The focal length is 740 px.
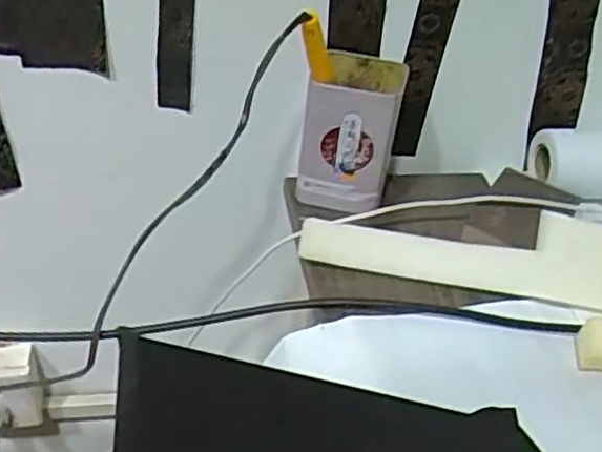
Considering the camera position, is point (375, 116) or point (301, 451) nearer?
point (301, 451)

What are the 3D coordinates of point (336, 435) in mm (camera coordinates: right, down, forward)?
(20, 118, 413)

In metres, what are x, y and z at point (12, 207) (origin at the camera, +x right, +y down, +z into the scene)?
(-0.254, -0.016, 0.650)

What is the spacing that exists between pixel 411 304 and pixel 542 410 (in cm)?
11.3

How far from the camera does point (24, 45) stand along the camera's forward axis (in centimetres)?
55.4

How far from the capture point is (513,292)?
0.54 m

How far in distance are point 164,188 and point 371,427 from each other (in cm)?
31.8

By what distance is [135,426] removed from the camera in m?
0.41

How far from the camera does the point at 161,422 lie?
40.6 centimetres

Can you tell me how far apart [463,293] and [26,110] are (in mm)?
367

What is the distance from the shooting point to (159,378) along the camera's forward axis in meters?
0.40

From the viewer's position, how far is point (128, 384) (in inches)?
15.63

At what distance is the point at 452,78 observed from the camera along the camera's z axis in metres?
0.63

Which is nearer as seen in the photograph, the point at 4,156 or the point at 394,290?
the point at 394,290

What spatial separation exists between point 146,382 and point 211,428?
46 mm

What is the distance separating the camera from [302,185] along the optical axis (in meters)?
0.61

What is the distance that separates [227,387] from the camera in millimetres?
401

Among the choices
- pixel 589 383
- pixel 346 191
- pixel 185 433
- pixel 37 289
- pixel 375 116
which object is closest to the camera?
pixel 185 433

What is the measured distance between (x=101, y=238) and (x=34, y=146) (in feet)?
0.34

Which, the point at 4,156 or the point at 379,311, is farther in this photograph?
the point at 4,156

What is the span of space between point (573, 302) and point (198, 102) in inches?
13.09

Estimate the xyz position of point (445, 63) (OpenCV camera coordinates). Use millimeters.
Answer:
(122, -137, 618)

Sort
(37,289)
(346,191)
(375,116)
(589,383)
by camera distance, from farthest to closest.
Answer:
(37,289) → (346,191) → (375,116) → (589,383)
